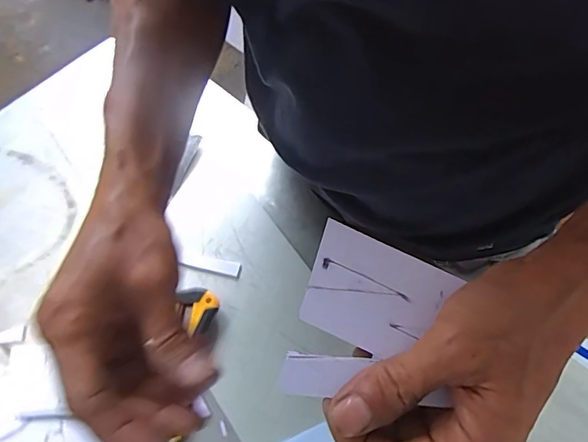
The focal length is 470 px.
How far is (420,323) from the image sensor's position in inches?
8.63

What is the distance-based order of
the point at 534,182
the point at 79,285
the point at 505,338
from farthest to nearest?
the point at 534,182 > the point at 79,285 > the point at 505,338

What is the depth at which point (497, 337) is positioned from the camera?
0.586 feet

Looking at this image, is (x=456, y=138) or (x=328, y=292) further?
(x=456, y=138)

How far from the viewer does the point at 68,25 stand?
1.803 metres

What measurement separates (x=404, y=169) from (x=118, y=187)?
0.568 ft

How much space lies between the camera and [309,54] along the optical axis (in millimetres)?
301

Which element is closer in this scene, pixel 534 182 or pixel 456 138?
pixel 456 138

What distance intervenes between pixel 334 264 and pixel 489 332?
79 mm

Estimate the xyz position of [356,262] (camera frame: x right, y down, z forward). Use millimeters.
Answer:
(32, 21, 228)

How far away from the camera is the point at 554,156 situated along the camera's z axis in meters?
0.275

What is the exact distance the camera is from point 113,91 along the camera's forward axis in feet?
1.054

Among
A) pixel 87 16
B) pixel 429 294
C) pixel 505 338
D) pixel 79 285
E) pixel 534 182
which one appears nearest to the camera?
pixel 505 338

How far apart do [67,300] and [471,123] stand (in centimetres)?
23.0

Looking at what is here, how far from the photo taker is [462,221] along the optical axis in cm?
33.5

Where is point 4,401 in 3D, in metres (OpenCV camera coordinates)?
(-0.253, 0.162, 0.459)

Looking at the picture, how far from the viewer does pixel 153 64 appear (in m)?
0.330

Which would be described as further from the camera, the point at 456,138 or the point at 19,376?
the point at 19,376

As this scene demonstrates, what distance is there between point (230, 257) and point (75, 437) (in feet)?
0.665

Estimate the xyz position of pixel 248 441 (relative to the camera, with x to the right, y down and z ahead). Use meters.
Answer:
(-0.035, 0.191, 0.414)

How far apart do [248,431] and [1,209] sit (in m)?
0.357

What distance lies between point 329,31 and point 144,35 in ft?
0.443

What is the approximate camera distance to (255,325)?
1.516ft
